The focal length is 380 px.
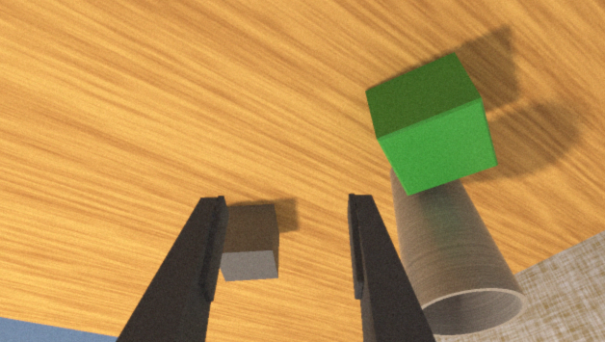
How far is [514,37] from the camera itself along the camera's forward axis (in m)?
0.208

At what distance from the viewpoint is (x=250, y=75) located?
0.734ft

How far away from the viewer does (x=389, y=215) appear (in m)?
0.329

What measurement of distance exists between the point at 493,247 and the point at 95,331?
0.484m

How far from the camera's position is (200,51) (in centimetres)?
21.2

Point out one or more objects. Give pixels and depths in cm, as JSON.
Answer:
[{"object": "block", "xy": [432, 125], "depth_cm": 19.4}, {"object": "cup", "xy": [454, 261], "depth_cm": 20.3}, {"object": "cube", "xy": [250, 244], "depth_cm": 28.8}]

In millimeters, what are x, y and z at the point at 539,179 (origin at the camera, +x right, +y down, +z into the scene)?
(190, 7, 299)

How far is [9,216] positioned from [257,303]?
0.837 ft

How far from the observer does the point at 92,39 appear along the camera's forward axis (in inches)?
8.10

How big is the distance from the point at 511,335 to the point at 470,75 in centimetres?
58.1

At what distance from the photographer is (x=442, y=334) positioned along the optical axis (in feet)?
0.767

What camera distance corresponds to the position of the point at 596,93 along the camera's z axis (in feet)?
0.782

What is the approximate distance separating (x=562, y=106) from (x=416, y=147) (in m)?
0.121

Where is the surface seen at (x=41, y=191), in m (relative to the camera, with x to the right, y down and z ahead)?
(-0.196, 0.015, 0.295)

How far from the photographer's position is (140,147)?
0.264 meters
